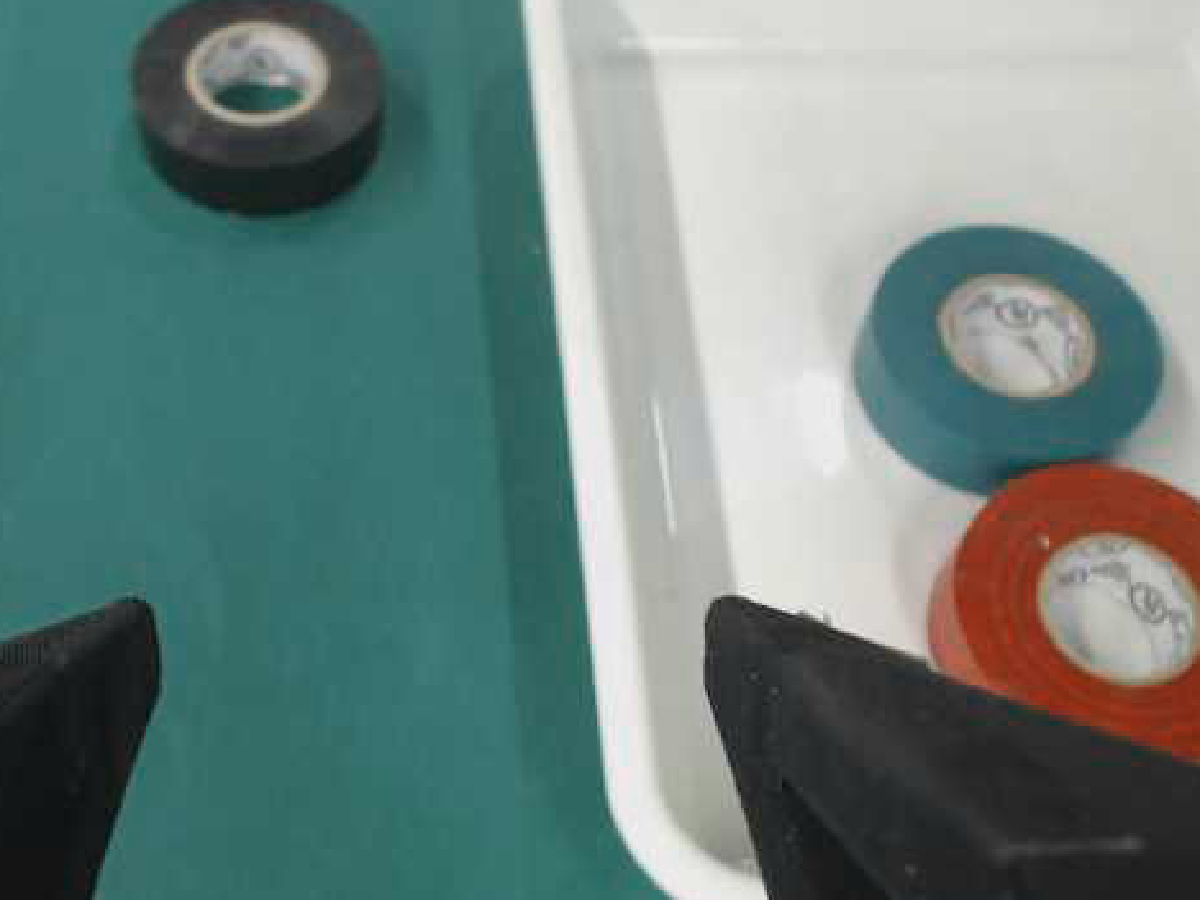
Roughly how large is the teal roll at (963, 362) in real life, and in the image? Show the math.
Real size ~ 7.4 cm
Edges: (861, 394), (1145, 305)
Size in the image = sqrt((1145 - 861)**2 + (394 - 305)**2) = 298 px
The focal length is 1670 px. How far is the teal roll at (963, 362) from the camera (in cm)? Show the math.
Distance from the camera = focal length * real size / size in the image = 1670 * 7.4 / 298 = 41.5 cm
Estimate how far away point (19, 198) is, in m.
0.425
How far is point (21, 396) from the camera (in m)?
0.394
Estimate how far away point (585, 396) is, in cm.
35.7
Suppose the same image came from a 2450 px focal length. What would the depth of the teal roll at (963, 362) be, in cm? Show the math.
Distance from the camera = focal length * real size / size in the image = 2450 * 7.4 / 298 = 60.8 cm
